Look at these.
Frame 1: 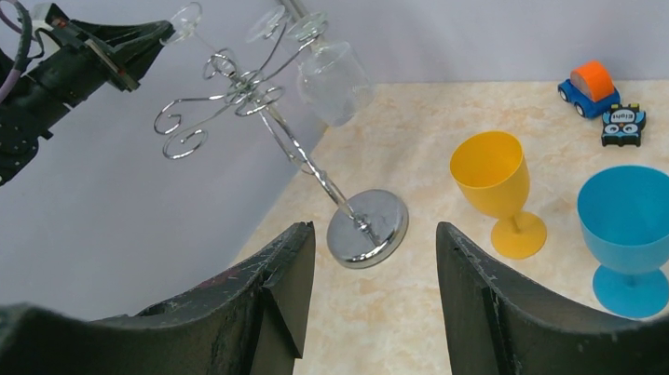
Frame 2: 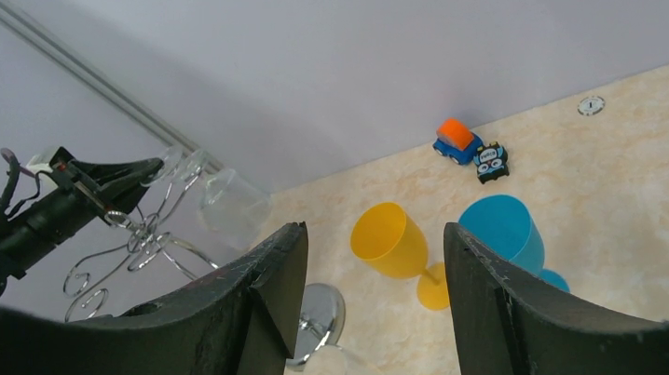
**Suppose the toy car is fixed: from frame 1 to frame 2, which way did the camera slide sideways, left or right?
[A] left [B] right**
B

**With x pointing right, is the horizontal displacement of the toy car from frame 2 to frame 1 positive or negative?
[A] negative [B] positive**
B

